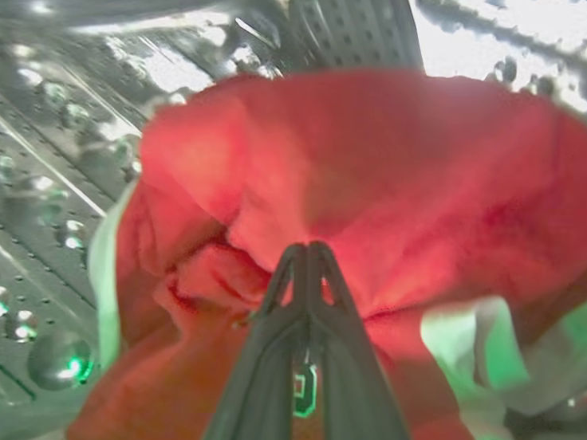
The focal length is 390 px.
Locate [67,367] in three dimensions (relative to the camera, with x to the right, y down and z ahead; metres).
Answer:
(-0.102, 0.067, 0.180)

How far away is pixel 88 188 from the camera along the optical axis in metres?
0.200

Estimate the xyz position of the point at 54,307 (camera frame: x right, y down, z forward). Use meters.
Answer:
(-0.109, 0.040, 0.184)

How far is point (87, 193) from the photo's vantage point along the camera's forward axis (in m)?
0.200

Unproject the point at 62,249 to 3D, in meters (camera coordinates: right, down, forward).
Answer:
(-0.109, 0.014, 0.191)

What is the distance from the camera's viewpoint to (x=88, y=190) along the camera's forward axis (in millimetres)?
200

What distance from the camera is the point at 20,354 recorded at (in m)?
0.176

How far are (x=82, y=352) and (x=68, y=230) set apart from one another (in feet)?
0.190

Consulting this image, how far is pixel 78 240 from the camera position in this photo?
0.635 ft

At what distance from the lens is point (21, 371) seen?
175mm

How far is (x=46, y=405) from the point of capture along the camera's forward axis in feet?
0.573

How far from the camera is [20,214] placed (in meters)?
0.190

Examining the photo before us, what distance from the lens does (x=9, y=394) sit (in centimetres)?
17.1
